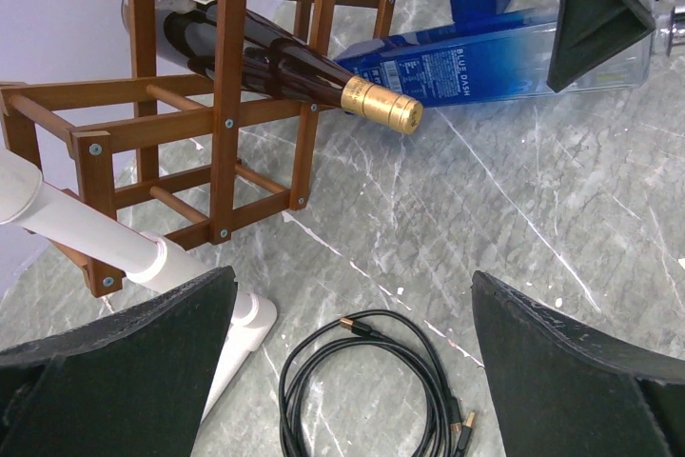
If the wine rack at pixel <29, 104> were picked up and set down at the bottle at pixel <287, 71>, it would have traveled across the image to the right.
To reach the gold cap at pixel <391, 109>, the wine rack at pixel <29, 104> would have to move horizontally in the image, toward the right.
